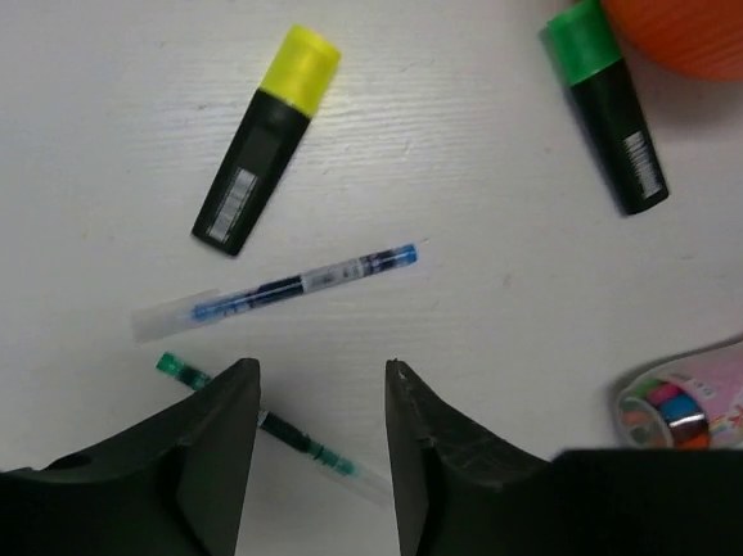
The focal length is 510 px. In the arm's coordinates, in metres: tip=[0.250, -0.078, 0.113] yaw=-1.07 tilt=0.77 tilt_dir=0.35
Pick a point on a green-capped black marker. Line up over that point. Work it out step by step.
Green-capped black marker: pixel (581, 35)
Where the gripper would land: (300, 320)
Gap right in the image ≈ 0.132 m
Gap up in the image ≈ 0.134 m
Image right, in the arm's axes = (cos(yaw), sin(yaw)) = (cos(-1.07), sin(-1.07)) = (0.480, -0.877)
Image up, in the arm's axes = (-sin(yaw), cos(yaw)) = (0.877, 0.480)
Move = gap right × image right + gap up × image up = 0.132 × (0.480, -0.877) + 0.134 × (0.877, 0.480) = (0.181, -0.051) m
New position = tip + move = (0.250, -0.078) + (0.181, -0.051) = (0.431, -0.129) m
Length of the move = √(0.181² + (-0.051)²) = 0.188 m
Lined up before the move (within 0.02 m)? 0.188 ≥ 0.02, so no
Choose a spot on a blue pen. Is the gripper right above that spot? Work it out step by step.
Blue pen: pixel (196, 311)
Where the gripper would land: (300, 320)
Gap right in the image ≈ -0.051 m
Gap up in the image ≈ 0.005 m
Image right, in the arm's axes = (cos(yaw), sin(yaw)) = (cos(-1.07), sin(-1.07)) = (0.480, -0.877)
Image up, in the arm's axes = (-sin(yaw), cos(yaw)) = (0.877, 0.480)
Move = gap right × image right + gap up × image up = -0.051 × (0.480, -0.877) + 0.005 × (0.877, 0.480) = (-0.020, 0.047) m
New position = tip + move = (0.250, -0.078) + (-0.020, 0.047) = (0.230, -0.031) m
Length of the move = √((-0.020)² + 0.047²) = 0.051 m
Lined up (within 0.02 m)? 0.051 ≥ 0.02, so no
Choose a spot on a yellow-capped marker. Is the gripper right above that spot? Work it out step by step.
Yellow-capped marker: pixel (287, 99)
Where the gripper would land: (300, 320)
Gap right in the image ≈ -0.005 m
Gap up in the image ≈ 0.101 m
Image right, in the arm's axes = (cos(yaw), sin(yaw)) = (cos(-1.07), sin(-1.07)) = (0.480, -0.877)
Image up, in the arm's axes = (-sin(yaw), cos(yaw)) = (0.877, 0.480)
Move = gap right × image right + gap up × image up = -0.005 × (0.480, -0.877) + 0.101 × (0.877, 0.480) = (0.086, 0.053) m
New position = tip + move = (0.250, -0.078) + (0.086, 0.053) = (0.336, -0.025) m
Length of the move = √(0.086² + 0.053²) = 0.101 m
Lined up (within 0.02 m)? 0.101 ≥ 0.02, so no
